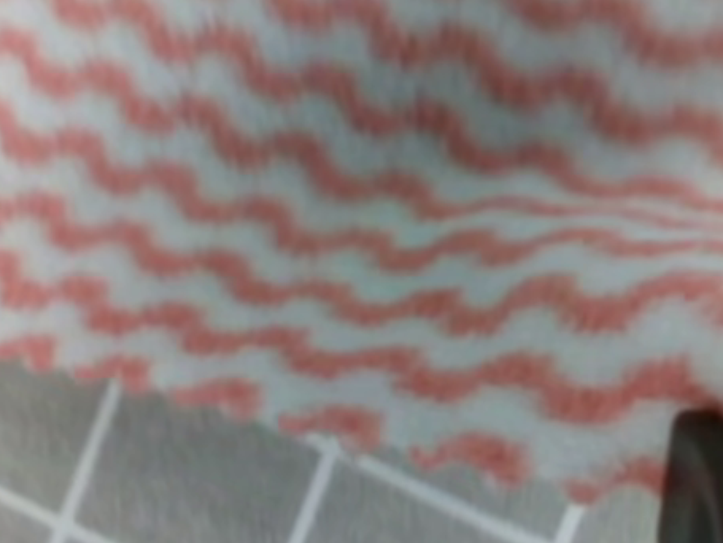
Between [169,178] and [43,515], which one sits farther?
[43,515]

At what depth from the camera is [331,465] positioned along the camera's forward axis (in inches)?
7.66

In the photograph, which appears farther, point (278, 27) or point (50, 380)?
point (50, 380)

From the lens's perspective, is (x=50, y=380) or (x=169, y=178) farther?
(x=50, y=380)

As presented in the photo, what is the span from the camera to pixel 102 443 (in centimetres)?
20.4

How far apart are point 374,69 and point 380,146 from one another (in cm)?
1.4

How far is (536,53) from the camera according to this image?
0.169 metres

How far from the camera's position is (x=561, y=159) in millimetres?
168

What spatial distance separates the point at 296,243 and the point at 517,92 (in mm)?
47

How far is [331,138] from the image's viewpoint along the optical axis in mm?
175

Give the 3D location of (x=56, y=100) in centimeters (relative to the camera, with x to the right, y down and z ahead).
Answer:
(-5.6, -3.1, 17.9)

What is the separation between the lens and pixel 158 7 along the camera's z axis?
178mm

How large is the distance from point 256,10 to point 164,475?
0.096 meters

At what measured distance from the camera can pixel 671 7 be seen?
6.50 inches

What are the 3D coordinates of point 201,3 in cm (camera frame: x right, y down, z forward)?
(-2.9, -4.9, 17.7)

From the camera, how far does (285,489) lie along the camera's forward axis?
0.196 meters

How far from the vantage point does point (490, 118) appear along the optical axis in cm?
17.0

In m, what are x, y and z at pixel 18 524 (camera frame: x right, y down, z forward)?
(-0.073, 0.054, 0.208)

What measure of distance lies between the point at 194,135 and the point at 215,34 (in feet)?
0.062

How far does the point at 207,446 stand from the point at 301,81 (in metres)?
0.078
